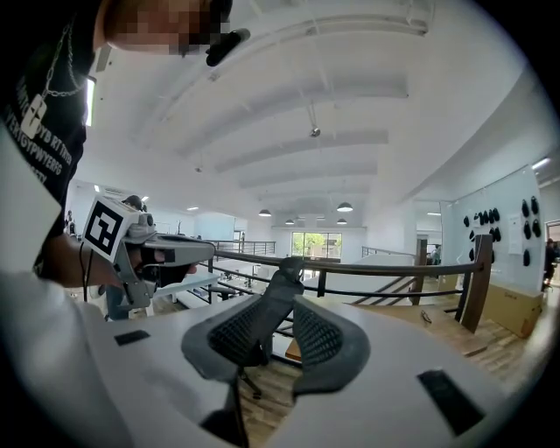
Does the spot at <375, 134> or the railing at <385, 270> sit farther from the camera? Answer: spot at <375, 134>
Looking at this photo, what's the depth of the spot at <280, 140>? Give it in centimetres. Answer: 305.9
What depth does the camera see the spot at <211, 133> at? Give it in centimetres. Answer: 258.6
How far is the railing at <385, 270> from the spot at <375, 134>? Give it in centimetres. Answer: 343.7
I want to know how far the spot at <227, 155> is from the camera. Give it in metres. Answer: 3.606
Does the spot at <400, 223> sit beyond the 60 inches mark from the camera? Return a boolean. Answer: True
